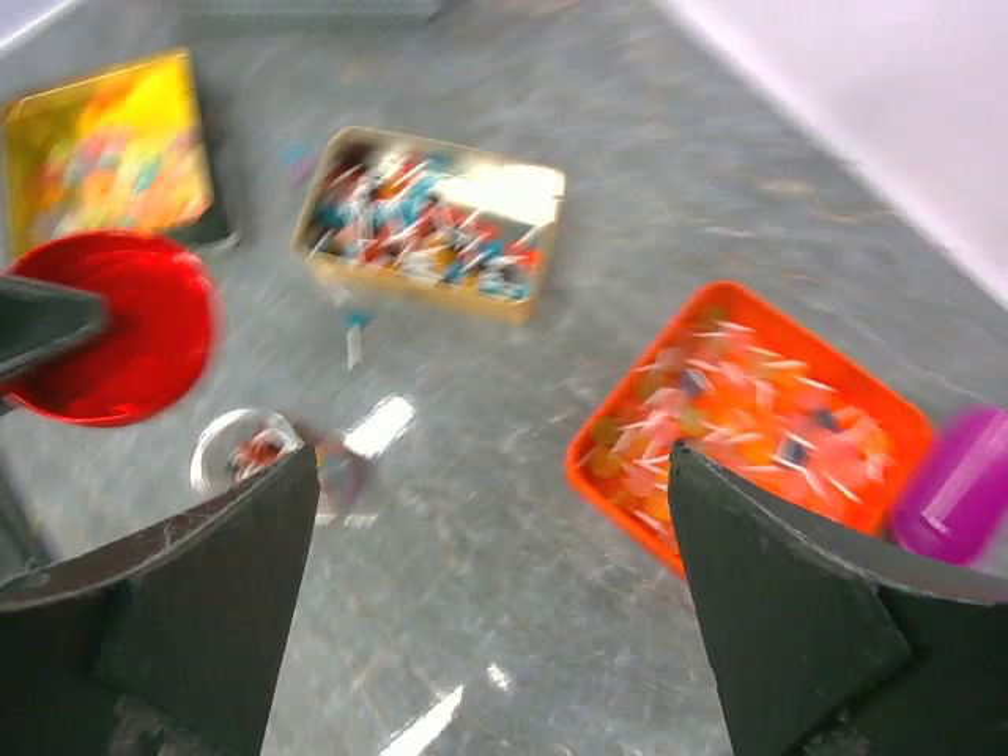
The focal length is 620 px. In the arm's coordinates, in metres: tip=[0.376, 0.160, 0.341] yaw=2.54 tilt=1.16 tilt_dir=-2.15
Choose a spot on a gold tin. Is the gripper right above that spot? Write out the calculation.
Gold tin: pixel (433, 221)
Where the gripper would land: (519, 533)
Error right in the picture ~ -0.069 m
Error up in the picture ~ 0.254 m
Picture right, in the arm's axes = (cos(yaw), sin(yaw)) = (cos(2.54), sin(2.54)) = (-0.824, 0.566)
Picture up, in the arm's axes = (-sin(yaw), cos(yaw)) = (-0.566, -0.824)
Move = error right * picture right + error up * picture up = -0.069 * (-0.824, 0.566) + 0.254 * (-0.566, -0.824) = (-0.087, -0.248) m
New position = tip + move = (0.376, 0.160) + (-0.087, -0.248) = (0.289, -0.088) m
Distance to move = sqrt((-0.087)**2 + (-0.248)**2) = 0.263 m
Lined up (within 0.02 m)? 0.263 >= 0.02, so no
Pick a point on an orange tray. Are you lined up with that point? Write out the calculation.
Orange tray: pixel (758, 426)
Where the gripper would land: (519, 533)
Error right in the picture ~ 0.180 m
Error up in the picture ~ 0.076 m
Picture right, in the arm's axes = (cos(yaw), sin(yaw)) = (cos(2.54), sin(2.54)) = (-0.824, 0.566)
Picture up, in the arm's axes = (-sin(yaw), cos(yaw)) = (-0.566, -0.824)
Move = error right * picture right + error up * picture up = 0.180 * (-0.824, 0.566) + 0.076 * (-0.566, -0.824) = (-0.191, 0.039) m
New position = tip + move = (0.376, 0.160) + (-0.191, 0.039) = (0.185, 0.199) m
Distance to move = sqrt((-0.191)**2 + 0.039**2) = 0.195 m
Lined up (within 0.02 m)? 0.195 >= 0.02, so no
